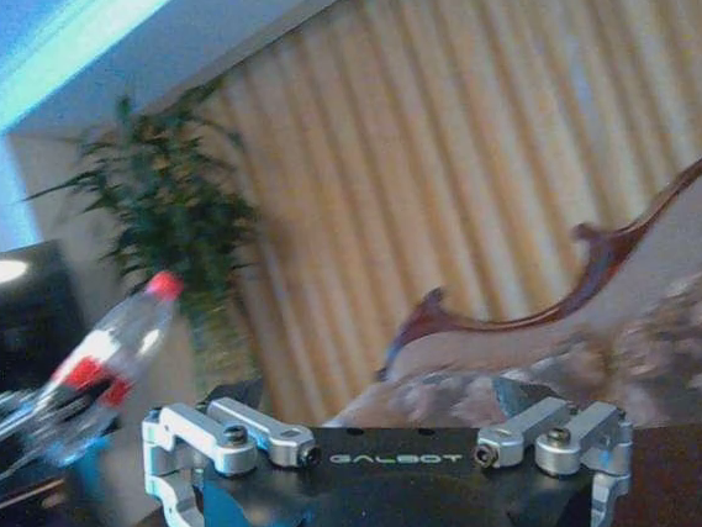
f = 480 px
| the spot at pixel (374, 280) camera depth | 2.5 m. |
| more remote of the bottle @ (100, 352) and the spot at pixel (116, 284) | The spot at pixel (116, 284). |
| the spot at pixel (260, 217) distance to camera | 2.8 m. |
